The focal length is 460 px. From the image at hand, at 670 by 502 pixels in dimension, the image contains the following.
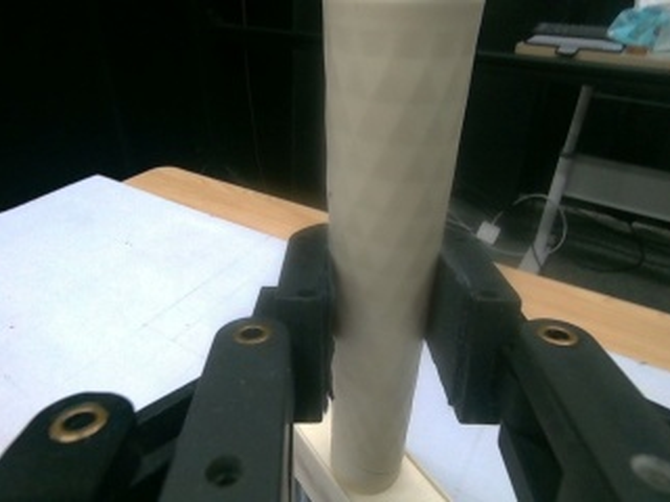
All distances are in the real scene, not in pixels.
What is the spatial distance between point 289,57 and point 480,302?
153.7cm

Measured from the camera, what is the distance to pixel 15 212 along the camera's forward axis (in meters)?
0.487

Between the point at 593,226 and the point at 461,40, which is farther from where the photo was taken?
the point at 593,226

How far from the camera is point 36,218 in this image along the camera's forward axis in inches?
18.70

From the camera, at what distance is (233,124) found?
4.938 ft

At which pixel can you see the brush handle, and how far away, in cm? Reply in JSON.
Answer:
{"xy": [390, 210], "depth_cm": 7.7}

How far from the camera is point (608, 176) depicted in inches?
56.95

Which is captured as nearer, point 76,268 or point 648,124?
point 76,268

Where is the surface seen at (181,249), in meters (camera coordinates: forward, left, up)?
(0.426, 0.143, 0.001)

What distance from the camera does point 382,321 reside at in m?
0.090

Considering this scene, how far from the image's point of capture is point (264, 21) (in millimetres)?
1310

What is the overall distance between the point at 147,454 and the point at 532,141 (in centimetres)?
167.7

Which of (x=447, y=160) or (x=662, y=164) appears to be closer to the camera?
(x=447, y=160)

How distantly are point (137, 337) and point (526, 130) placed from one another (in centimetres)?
151.8

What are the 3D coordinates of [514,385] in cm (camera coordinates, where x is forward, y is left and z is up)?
(7.3, -2.9, -2.2)

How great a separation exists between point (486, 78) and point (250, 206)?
4.380 ft

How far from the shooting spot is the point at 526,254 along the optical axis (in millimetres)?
1604

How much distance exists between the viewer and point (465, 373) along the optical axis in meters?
0.077
